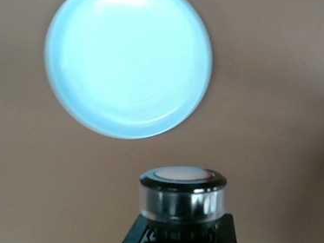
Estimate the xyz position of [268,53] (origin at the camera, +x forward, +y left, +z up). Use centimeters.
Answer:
(39.4, -12.9, 8.3)

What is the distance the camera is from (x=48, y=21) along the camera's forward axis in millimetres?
405

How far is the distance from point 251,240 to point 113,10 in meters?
0.357

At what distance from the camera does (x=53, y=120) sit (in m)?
0.439

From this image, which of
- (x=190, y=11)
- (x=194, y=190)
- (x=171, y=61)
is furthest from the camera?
(x=171, y=61)

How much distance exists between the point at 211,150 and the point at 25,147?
0.238 meters

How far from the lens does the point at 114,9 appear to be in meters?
0.388

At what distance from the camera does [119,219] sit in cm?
47.5

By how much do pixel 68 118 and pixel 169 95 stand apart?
13.2 cm

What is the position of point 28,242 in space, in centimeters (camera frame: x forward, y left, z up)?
(49.5, 18.4, -16.9)

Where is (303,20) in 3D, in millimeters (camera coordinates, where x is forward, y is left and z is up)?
(379, -168, 120)

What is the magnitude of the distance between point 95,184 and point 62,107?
4.33 inches

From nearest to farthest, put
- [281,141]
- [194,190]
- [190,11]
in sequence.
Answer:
[194,190], [190,11], [281,141]

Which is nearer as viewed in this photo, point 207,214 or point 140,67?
point 207,214

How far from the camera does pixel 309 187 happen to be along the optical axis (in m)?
0.441

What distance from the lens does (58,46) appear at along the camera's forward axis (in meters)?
0.402

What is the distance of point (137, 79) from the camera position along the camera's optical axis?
16.15 inches

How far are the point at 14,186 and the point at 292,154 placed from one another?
1.213 ft

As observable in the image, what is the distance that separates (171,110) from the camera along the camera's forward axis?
1.363ft

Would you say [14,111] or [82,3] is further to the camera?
[14,111]

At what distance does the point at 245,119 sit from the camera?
42.0 cm

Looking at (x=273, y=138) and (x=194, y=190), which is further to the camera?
(x=273, y=138)
